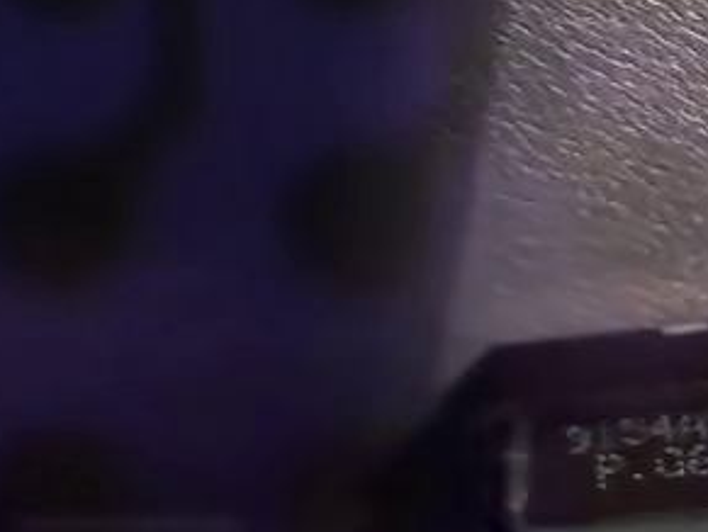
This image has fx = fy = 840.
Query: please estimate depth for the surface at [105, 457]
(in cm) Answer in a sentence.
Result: The depth is 11.9 cm.
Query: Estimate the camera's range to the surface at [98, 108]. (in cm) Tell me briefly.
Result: About 10.3 cm from the camera.
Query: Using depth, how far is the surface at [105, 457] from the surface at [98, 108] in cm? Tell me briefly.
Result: 4.8 cm or so.
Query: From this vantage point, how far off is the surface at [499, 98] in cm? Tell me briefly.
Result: About 9.9 cm from the camera.
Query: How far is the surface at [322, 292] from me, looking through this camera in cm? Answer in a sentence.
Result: The camera is 10.8 cm from the surface at [322, 292].
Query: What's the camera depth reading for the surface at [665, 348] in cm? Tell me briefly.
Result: 10.4 cm, roughly.
